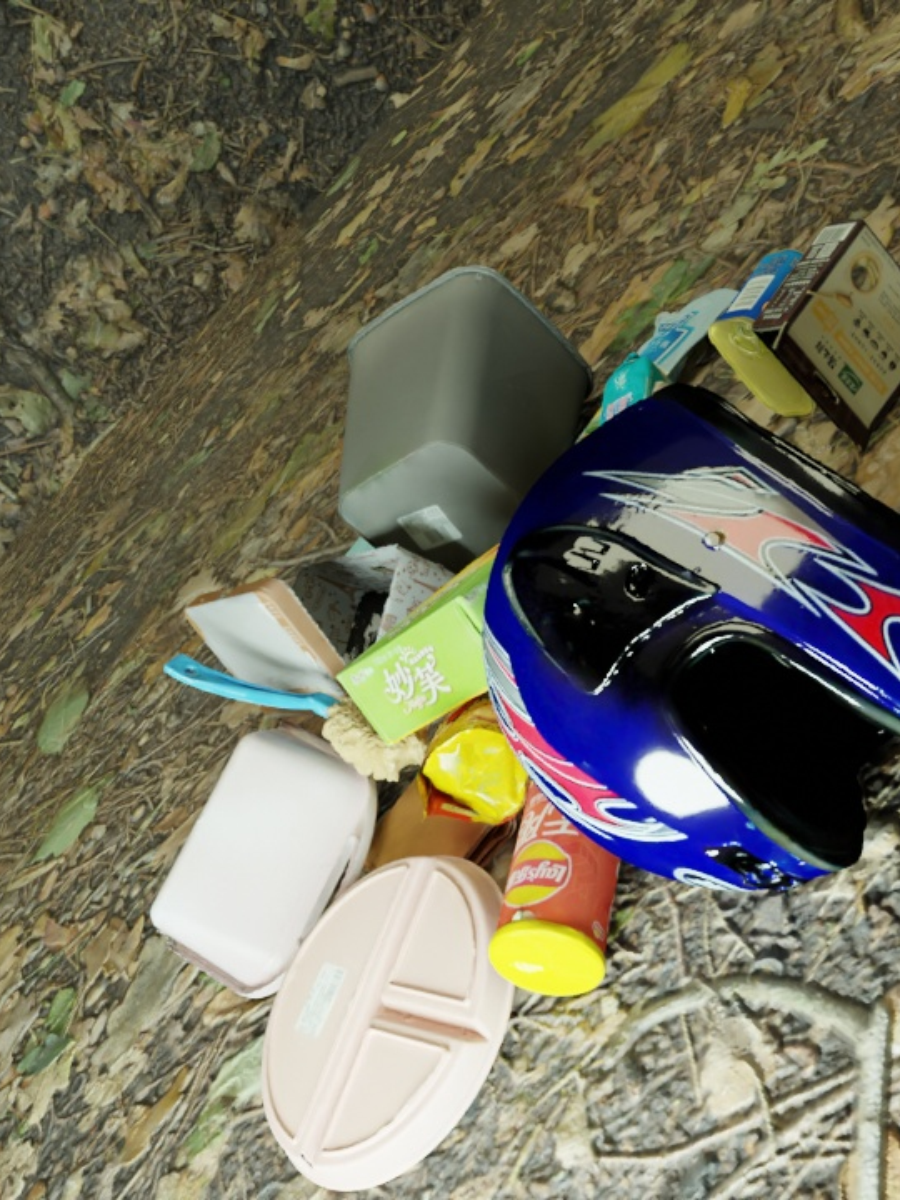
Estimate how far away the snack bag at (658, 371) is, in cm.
138.4
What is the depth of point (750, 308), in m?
1.155
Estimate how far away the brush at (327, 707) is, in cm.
122.8
